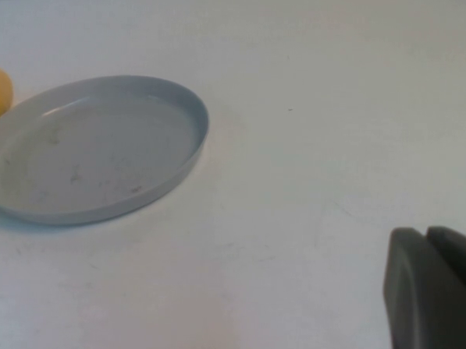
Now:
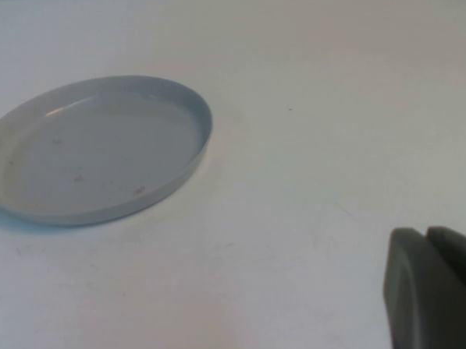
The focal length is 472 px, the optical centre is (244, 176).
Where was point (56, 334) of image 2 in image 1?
[54, 332]
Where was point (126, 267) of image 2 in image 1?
[123, 265]
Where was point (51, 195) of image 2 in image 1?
[48, 195]
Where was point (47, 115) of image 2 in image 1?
[43, 115]
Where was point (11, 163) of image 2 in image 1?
[8, 162]
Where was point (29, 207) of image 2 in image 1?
[26, 206]
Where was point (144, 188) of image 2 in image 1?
[140, 187]
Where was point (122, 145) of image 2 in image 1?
[119, 144]
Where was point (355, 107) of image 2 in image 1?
[350, 106]
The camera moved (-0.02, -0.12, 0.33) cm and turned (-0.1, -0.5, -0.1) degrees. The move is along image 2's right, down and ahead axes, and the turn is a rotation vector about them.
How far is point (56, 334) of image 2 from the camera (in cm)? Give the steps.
Match in image 1: (54, 332)
Lens distortion: small
Corrected for the turn = (54, 332) rotated by (0.1, 0.5, 0.1) degrees = (59, 330)
Shift in y = 330 − 334 = -4 px, too small to triangulate
Depth by eye ≈ 26.7 cm
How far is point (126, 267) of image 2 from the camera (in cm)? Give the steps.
Match in image 1: (123, 265)
Lens distortion: small
Corrected for the turn = (123, 265) rotated by (0.1, 0.5, 0.1) degrees = (127, 264)
Shift in y = 264 − 267 = -3 px, too small to triangulate
Depth by eye ≈ 30.1 cm
